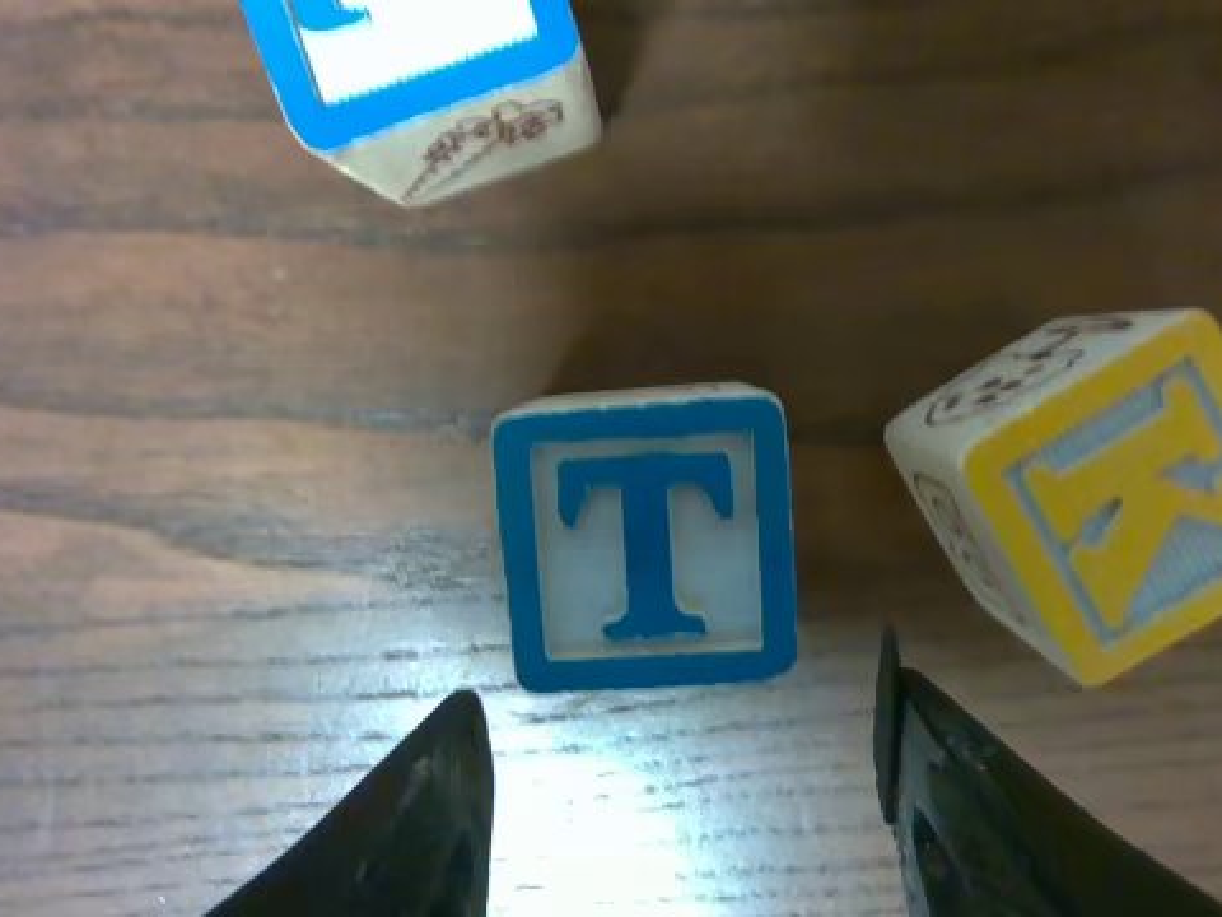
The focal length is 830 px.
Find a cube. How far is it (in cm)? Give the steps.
Pixel: (434, 90)
Opposite edges: (281, 103), (594, 103)
Size in the image = 594 - 281 = 313 px
Actual size ≈ 3.2 cm
Distance = focal length × actual size / size in the image = 830 × 3.2 / 313 = 8.5 cm
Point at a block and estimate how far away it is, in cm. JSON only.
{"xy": [1090, 457], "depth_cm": 8.4}
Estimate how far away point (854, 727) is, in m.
0.119
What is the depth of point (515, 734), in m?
0.119
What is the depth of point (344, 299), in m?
0.111
